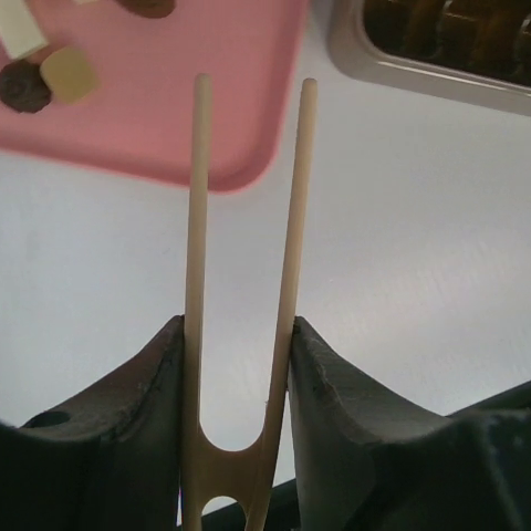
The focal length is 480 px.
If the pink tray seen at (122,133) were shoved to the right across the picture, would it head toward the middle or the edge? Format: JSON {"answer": "the middle"}
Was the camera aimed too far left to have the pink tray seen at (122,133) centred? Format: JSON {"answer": "no"}
